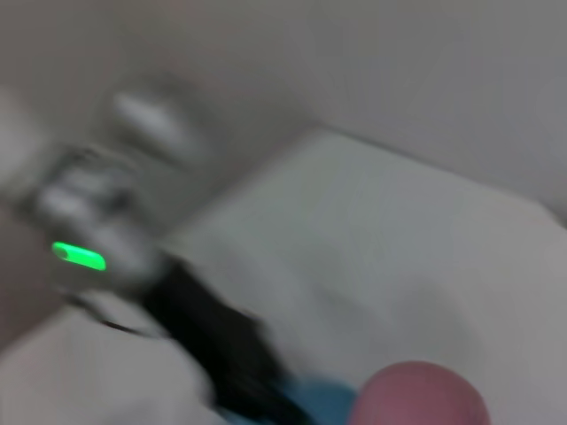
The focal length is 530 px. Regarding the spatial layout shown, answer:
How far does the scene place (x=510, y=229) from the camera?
567mm

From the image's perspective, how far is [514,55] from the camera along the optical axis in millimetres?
471

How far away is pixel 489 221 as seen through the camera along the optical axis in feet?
1.931

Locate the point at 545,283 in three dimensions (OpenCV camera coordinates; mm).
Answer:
(237, 65, 501)

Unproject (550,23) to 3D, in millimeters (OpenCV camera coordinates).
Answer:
(207, -151, 429)

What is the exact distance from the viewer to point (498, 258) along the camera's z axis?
54.4 cm

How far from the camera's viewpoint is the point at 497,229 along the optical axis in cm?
57.5

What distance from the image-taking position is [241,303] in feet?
2.163

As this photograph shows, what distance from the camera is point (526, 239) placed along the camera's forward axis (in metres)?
0.549

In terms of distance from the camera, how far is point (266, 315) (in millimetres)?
624

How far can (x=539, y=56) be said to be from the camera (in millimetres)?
456
